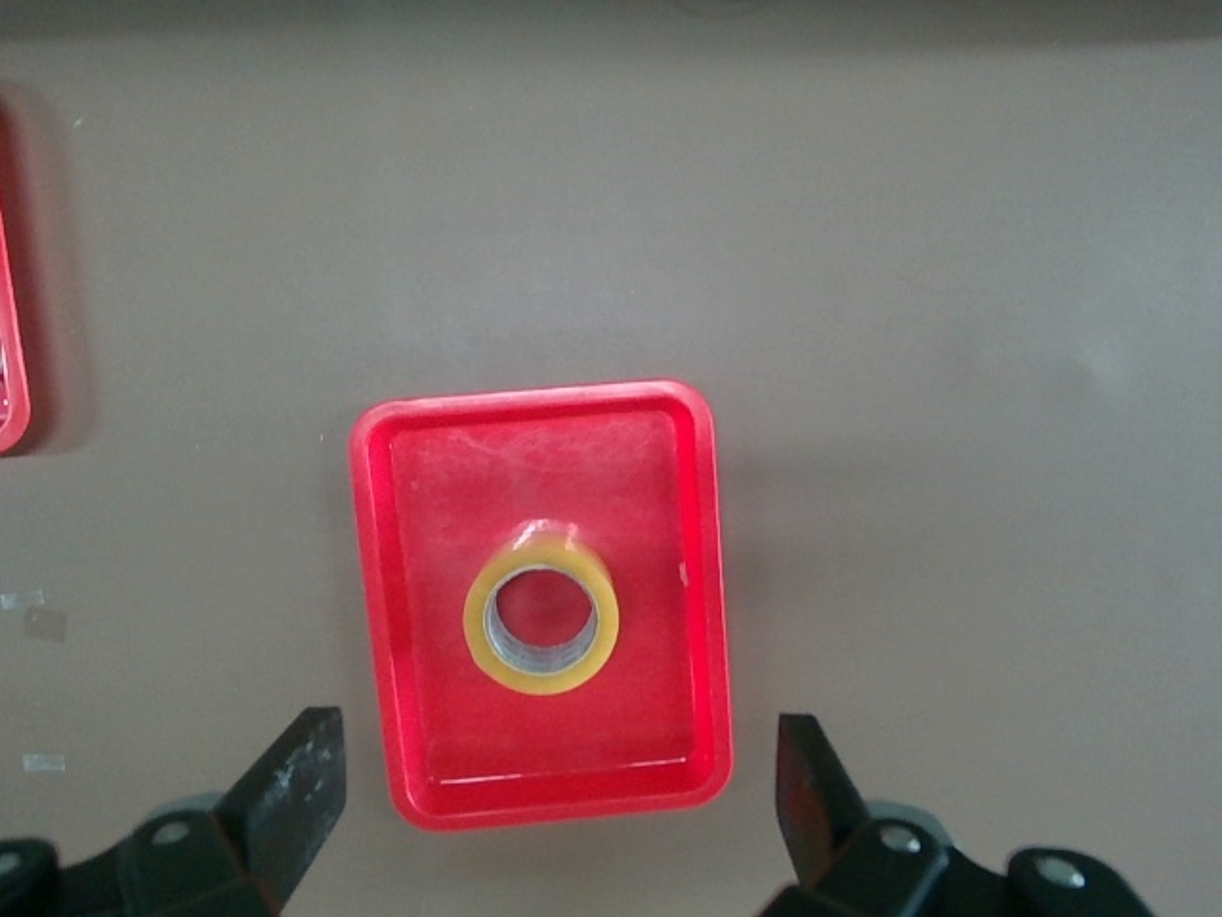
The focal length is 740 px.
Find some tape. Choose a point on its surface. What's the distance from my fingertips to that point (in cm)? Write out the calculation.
Where the fingertips would meet: pixel (567, 730), depth: about 16.4 cm
Tape: pixel (524, 667), depth: about 55.1 cm
Forward = object depth - fingertip depth = 55.1 - 16.4 = 38.7 cm
Right of the fingertips: about -5.8 cm
Down from the fingertips: about 9.4 cm
Total distance = sqrt(forward^2 + right^2 + down^2) = sqrt(38.7^2 + (-5.8)^2 + 9.4^2) = 40.2 cm
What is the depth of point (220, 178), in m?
0.544
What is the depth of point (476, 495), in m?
0.577
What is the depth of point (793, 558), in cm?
59.5
